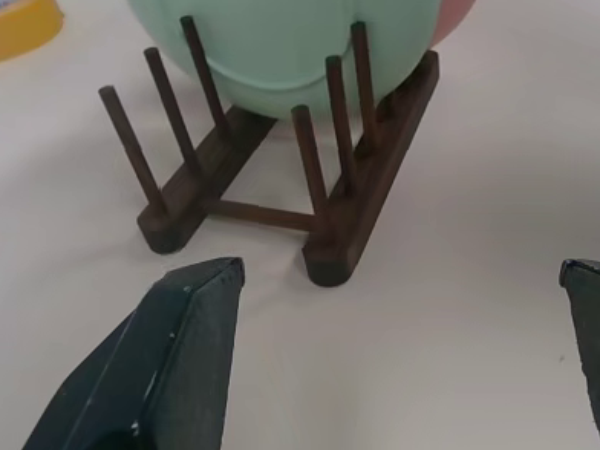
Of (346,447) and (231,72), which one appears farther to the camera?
(231,72)

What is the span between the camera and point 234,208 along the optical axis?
324 mm

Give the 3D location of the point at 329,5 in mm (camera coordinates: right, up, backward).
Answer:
(14, 102, -280)

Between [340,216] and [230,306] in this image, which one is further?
[340,216]

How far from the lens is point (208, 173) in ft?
1.109

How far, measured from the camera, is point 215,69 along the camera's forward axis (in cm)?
33.5

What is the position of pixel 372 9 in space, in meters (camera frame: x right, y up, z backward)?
(0.033, 0.099, -0.275)

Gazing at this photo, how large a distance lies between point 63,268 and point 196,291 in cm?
26.7

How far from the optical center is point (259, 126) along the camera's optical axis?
377 millimetres

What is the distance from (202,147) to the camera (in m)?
0.353

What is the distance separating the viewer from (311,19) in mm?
289

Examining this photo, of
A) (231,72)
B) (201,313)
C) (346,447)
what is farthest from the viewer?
(231,72)

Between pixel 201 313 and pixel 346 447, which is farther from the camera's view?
pixel 346 447

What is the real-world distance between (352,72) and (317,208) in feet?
0.260

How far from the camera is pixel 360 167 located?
12.25 inches

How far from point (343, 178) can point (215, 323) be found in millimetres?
212

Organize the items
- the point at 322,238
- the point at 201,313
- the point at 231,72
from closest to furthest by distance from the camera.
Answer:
the point at 201,313, the point at 322,238, the point at 231,72

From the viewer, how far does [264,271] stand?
30.0cm

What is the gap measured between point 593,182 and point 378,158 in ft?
0.371

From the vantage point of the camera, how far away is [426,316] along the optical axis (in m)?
0.264

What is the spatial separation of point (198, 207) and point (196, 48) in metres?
0.083

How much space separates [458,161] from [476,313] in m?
0.106

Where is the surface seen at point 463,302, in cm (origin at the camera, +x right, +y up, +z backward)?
(7.3, -3.5, -26.5)
